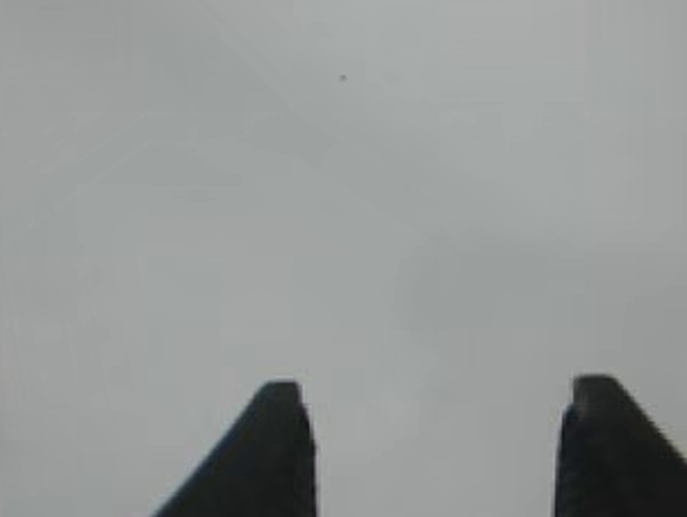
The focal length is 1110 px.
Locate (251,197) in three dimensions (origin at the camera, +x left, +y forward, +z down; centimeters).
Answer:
(2.7, 32.9, -1.8)

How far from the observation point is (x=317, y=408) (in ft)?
1.13

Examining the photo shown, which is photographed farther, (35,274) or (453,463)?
(453,463)

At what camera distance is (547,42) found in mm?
344

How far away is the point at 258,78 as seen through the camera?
324 millimetres

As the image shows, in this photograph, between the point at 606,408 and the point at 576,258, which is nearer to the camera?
the point at 606,408

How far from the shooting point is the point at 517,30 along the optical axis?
1.120ft

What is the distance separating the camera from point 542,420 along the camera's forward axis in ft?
1.19

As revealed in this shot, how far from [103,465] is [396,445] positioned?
8.7 centimetres

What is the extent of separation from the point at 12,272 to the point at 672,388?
0.21 meters

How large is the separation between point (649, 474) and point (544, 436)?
27.6 centimetres

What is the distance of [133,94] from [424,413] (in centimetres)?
13.1

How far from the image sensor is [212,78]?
1.053 feet

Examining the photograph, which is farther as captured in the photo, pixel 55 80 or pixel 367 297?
pixel 367 297

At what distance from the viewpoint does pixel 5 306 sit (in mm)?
317

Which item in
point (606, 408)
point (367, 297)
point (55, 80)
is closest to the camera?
point (606, 408)

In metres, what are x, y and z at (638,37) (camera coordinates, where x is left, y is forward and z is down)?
(-0.095, 0.352, -0.071)

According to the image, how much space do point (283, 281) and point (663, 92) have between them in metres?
0.14

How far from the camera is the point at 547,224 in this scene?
1.161 ft

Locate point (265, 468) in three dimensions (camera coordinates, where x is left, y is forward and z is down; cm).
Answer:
(0.7, 9.8, 1.8)

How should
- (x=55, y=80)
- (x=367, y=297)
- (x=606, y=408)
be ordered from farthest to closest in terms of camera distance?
(x=367, y=297), (x=55, y=80), (x=606, y=408)

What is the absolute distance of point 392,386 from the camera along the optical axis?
349 millimetres

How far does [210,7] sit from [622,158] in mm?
140
